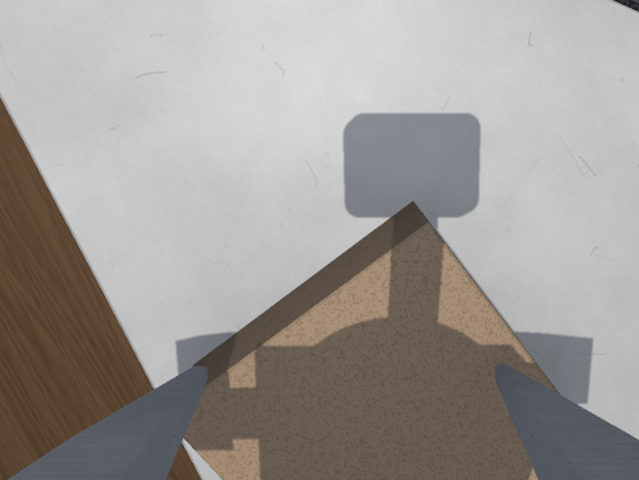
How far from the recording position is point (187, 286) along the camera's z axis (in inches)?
8.22

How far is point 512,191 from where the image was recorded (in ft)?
0.638

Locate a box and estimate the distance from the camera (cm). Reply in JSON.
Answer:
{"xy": [371, 396], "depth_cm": 17.6}

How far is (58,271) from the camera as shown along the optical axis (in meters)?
1.188

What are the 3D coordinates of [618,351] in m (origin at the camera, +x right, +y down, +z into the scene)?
(0.117, 0.044, 0.208)

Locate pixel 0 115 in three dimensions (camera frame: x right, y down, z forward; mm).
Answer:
(-641, -253, 1109)

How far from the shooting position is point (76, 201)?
0.663 ft

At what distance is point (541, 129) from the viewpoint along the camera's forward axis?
188mm

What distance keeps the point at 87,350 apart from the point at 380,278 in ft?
3.979

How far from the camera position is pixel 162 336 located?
0.214 m

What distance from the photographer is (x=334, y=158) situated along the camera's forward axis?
0.194 meters

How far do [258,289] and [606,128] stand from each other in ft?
0.462

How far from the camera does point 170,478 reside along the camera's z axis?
1.305 m
